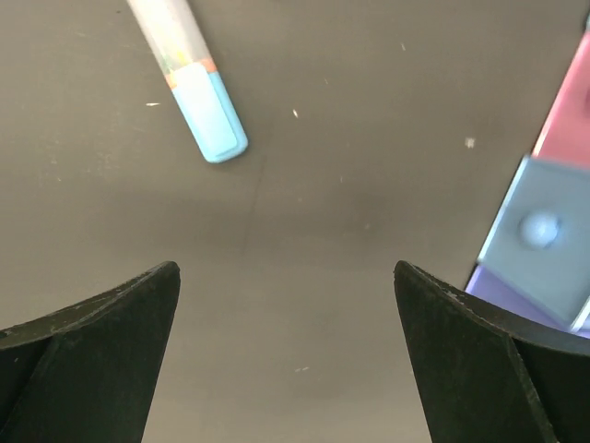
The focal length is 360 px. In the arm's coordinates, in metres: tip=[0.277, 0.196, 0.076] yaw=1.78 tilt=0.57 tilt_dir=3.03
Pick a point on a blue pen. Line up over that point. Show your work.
Blue pen: pixel (167, 22)
Spot straight below the gripper: (264, 222)
Offset right in the picture ≈ -0.043 m
Offset up in the picture ≈ 0.099 m
Picture right, in the arm's axes = (cos(yaw), sin(yaw)) = (cos(1.78), sin(1.78)) = (-0.208, 0.978)
Picture up, in the arm's axes = (-sin(yaw), cos(yaw)) = (-0.978, -0.208)
Move = offset right × picture right + offset up × picture up = -0.043 × (-0.208, 0.978) + 0.099 × (-0.978, -0.208) = (-0.088, -0.063) m
Target = tip + move = (0.277, 0.196) + (-0.088, -0.063) = (0.189, 0.133) m
Distance to move = √((-0.088)² + (-0.063)²) = 0.108 m
Lined up before moving (within 0.02 m)? 0.108 ≥ 0.02, so no
